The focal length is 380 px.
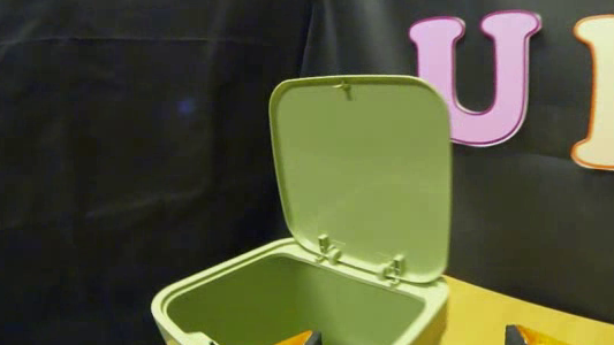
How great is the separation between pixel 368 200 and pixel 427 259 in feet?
0.225

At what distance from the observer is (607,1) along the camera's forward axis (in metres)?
0.425

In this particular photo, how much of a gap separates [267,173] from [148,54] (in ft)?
1.490

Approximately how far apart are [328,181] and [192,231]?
2.239 ft

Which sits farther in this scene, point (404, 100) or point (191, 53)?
point (191, 53)

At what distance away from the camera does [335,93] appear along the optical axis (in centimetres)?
26.7

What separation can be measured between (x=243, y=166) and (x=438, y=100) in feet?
2.460

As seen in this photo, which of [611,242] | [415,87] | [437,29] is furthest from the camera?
[437,29]

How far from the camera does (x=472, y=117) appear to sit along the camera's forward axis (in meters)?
0.681

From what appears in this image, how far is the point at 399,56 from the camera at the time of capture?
781mm

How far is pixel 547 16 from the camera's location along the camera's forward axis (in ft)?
1.705

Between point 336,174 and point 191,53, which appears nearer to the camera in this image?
point 336,174

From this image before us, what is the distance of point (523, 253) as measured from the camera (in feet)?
2.047

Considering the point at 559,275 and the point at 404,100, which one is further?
the point at 559,275

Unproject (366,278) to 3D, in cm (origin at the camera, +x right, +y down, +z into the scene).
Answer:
(4.8, 10.0, 30.1)

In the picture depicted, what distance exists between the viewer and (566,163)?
538 millimetres

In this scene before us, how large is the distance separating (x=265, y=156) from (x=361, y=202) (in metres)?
0.684

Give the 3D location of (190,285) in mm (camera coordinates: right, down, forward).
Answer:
(-110, 110, 318)

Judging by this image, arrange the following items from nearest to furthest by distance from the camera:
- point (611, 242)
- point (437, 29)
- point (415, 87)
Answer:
point (415, 87) < point (611, 242) < point (437, 29)

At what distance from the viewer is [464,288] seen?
2.267 feet

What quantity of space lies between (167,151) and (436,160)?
736 mm

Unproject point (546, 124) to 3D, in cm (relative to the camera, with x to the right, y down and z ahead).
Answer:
(40.7, -10.5, 55.8)

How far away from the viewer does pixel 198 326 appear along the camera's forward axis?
1.052 ft
